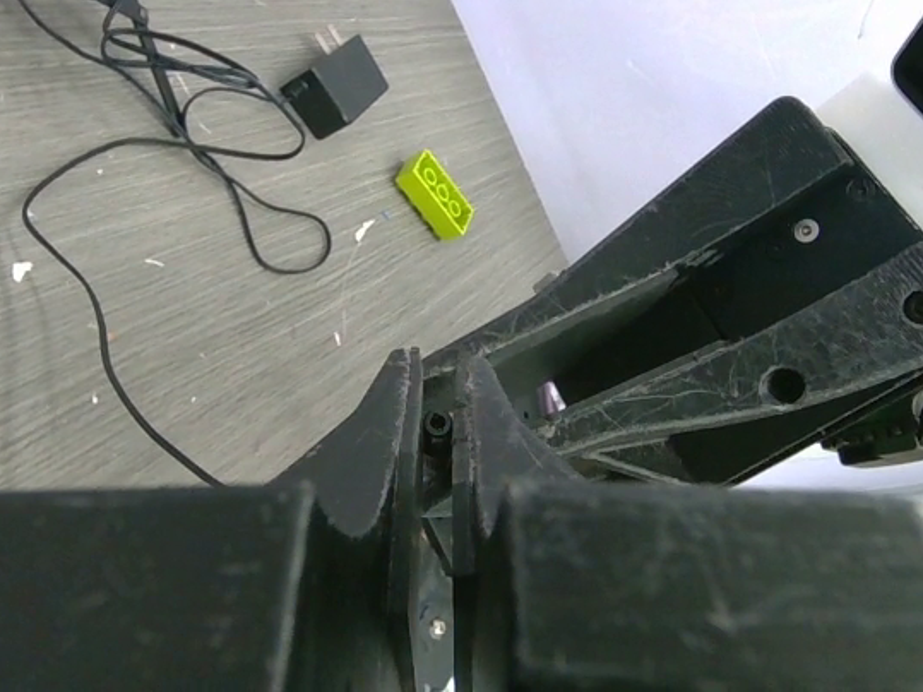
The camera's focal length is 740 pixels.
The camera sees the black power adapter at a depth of 48.1 centimeters.
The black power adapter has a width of 4.2 centimeters.
